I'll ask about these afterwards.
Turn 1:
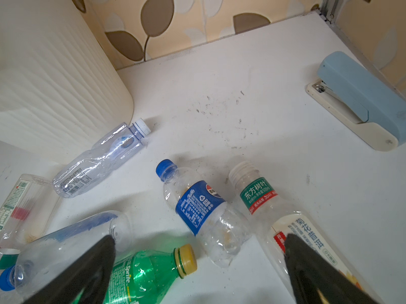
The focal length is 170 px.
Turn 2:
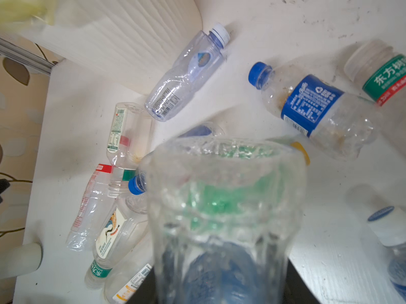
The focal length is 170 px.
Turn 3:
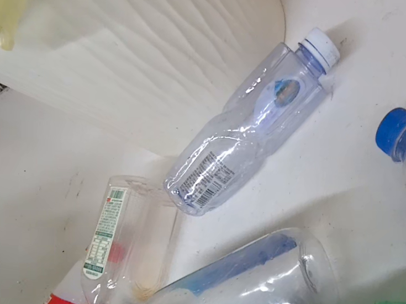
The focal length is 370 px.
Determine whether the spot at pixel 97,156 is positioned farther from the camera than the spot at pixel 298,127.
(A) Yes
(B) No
A
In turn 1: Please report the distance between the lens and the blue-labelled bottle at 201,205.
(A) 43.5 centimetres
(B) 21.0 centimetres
B
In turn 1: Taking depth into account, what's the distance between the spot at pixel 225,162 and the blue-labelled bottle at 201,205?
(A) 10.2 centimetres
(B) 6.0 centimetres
A
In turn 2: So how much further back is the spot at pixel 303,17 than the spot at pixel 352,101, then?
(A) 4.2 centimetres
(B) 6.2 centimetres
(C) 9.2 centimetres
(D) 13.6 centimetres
C
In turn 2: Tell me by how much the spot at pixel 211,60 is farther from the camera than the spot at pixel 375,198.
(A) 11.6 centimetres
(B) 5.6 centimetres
A
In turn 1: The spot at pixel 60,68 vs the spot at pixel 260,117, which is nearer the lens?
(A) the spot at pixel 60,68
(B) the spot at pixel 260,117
A
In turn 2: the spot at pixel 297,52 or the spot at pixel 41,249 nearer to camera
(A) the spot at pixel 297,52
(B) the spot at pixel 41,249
A
